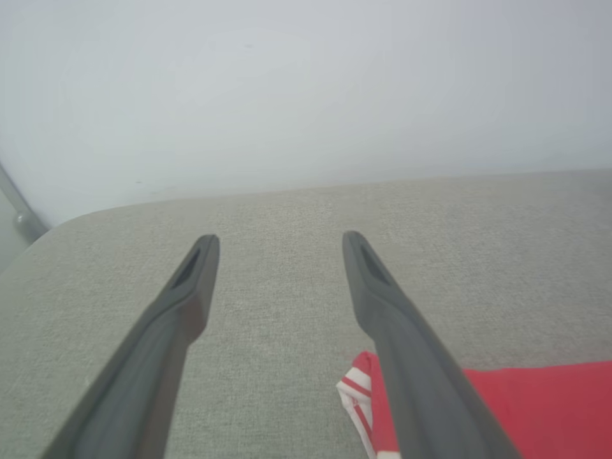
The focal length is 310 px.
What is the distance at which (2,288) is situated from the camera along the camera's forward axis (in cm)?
32.8

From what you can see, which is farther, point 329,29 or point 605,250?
point 329,29

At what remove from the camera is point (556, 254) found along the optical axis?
29.3 cm

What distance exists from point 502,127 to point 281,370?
593 mm

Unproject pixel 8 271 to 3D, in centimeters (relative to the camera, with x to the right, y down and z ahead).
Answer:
(-35.5, 5.1, 35.2)

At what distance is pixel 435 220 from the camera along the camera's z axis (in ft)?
1.137

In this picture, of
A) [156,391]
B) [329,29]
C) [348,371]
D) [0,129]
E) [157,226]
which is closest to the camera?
[156,391]

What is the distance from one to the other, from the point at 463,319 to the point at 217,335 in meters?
0.194

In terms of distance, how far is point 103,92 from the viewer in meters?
0.527

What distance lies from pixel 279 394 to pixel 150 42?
54.7cm

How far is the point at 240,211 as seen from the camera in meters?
0.399

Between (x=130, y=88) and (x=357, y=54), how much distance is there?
0.395 meters

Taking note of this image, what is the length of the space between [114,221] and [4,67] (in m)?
0.391

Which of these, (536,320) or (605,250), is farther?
(605,250)

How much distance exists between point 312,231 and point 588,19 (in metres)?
0.567

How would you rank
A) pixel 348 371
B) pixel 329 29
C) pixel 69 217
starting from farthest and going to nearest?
1. pixel 69 217
2. pixel 329 29
3. pixel 348 371

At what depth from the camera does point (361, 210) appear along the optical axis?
376mm

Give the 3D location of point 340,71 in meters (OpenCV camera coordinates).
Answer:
(0.059, -0.265, 0.510)

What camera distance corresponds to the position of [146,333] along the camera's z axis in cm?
6.9

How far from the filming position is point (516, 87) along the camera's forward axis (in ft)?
1.734

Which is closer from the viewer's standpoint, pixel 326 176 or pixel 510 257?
pixel 510 257

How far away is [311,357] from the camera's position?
23.1 cm

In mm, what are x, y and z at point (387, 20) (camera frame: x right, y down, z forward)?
(126, -323, 465)
